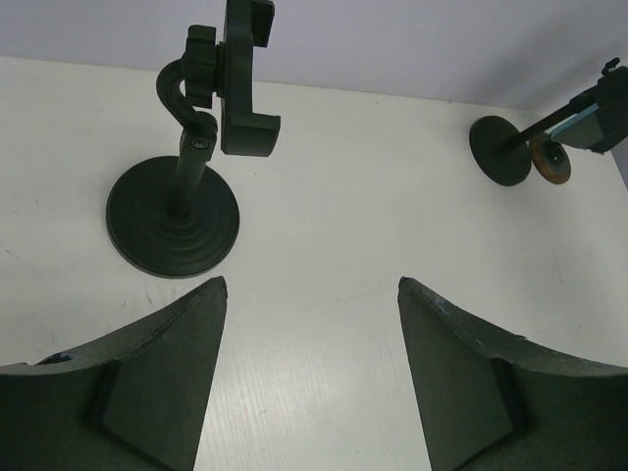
How much distance separates the camera from the spot at [19, 243], in cm? Roughly 29.4 centimeters.
Depth of the spot at [241, 313] from the viewer, in cm? Roughly 34.9 centimeters.
How far is the spot at [148, 54] from where the picture was taken, in cm? Roughly 36.2 centimeters.
The spot at [265, 452] closer than 18 centimeters to the lens? No.
66 centimeters — is the spot at [426, 31] closer than that to the camera? Yes.
Find the distance between the spot at [39, 320] and the spot at [148, 54]. [cm] Roughly 25.3 centimeters.
Has the spot at [39, 320] got more than 20 centimeters of space between it and the camera? Yes.
